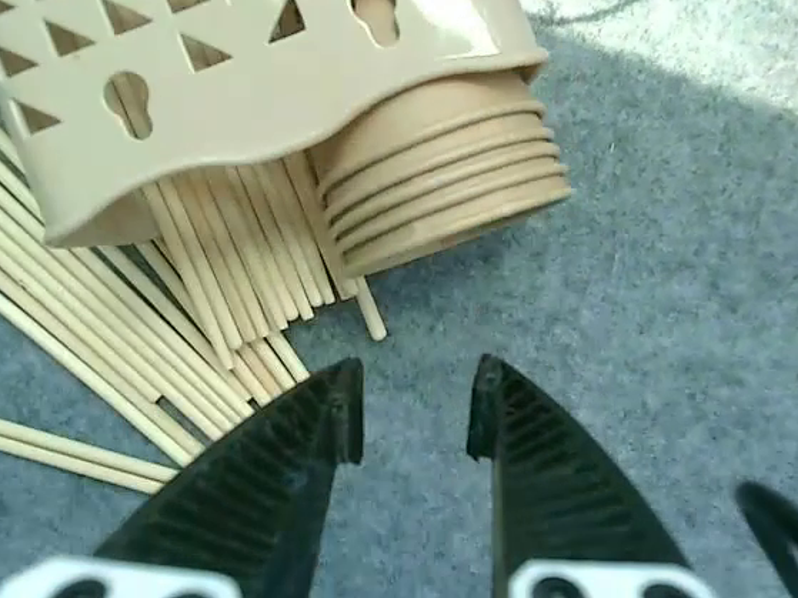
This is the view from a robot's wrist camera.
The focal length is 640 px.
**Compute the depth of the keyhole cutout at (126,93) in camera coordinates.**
17.1 cm

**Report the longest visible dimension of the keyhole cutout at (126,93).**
1.6 cm

